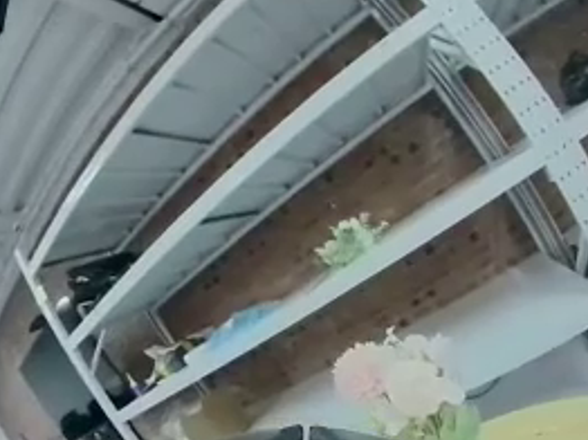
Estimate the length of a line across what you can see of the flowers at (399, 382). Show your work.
Physical size: about 11.2 cm
Edge pixels: (332, 367), (465, 398)
Apparent size = sqrt((465 - 332)^2 + (398 - 367)^2) = 137 px
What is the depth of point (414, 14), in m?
1.19
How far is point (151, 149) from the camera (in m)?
1.25
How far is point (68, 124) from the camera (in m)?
2.00
